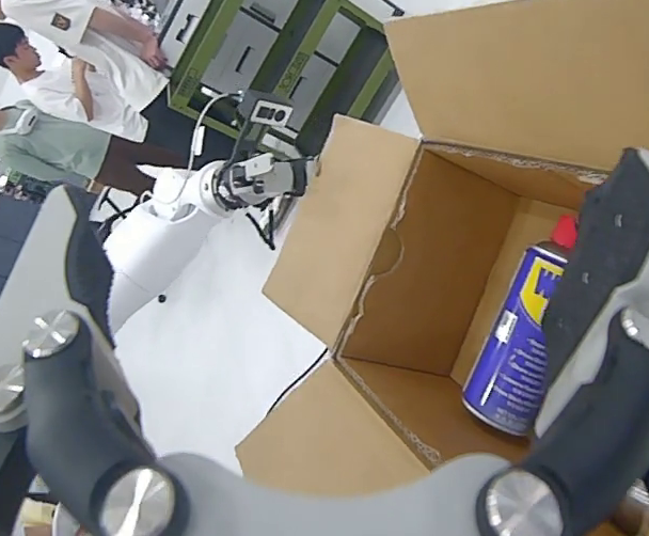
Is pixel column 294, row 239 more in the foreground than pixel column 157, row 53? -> yes
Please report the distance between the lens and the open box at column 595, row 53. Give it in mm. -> 248mm
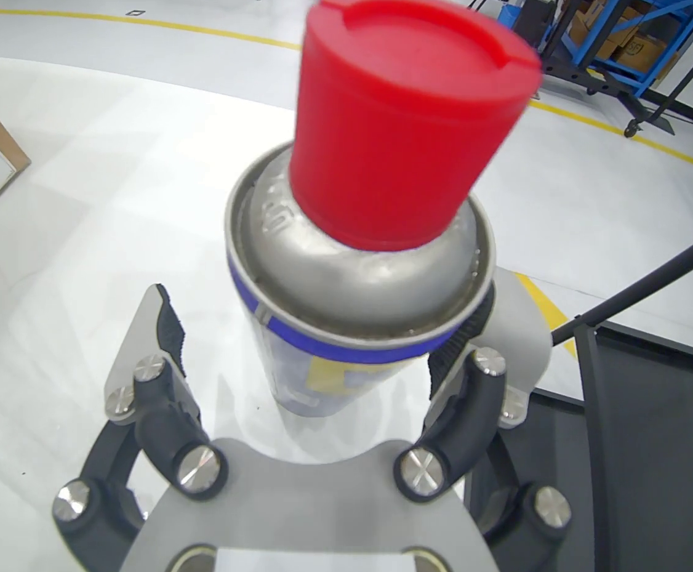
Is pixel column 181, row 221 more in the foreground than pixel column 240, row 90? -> yes
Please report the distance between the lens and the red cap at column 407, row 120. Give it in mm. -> 35mm
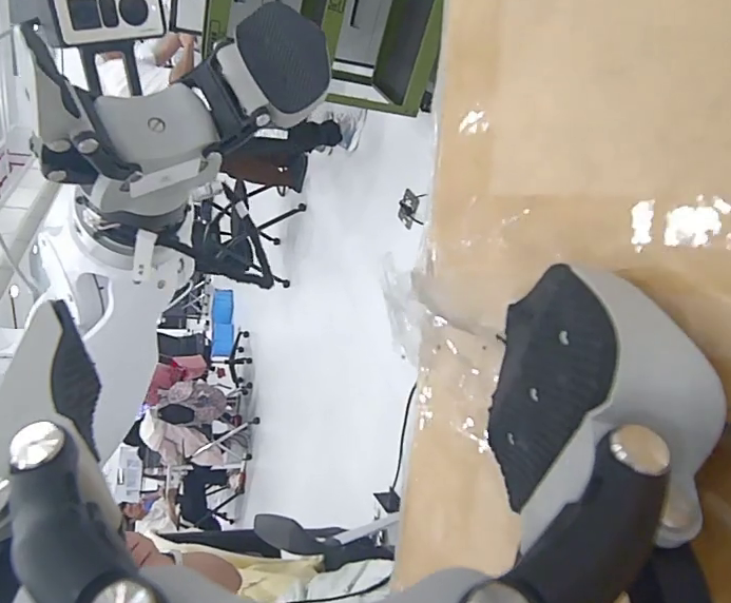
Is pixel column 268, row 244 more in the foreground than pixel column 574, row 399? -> no
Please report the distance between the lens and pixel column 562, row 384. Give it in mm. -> 87mm
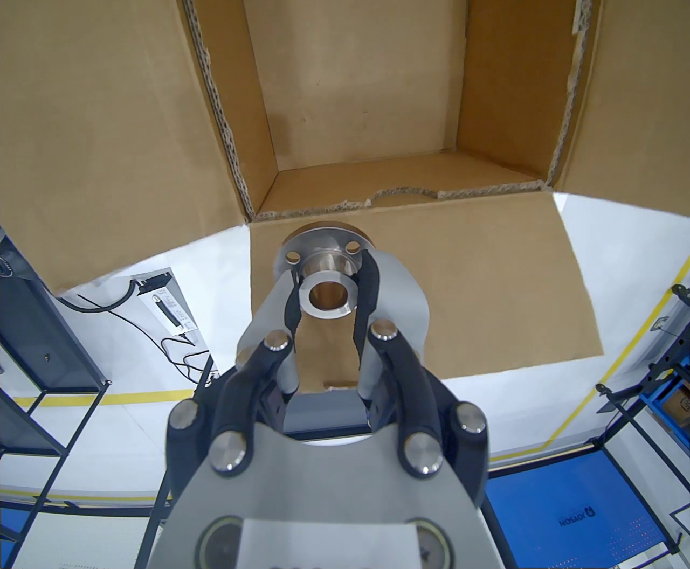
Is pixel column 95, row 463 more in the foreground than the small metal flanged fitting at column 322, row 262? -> no
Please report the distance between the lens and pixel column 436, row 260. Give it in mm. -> 166mm
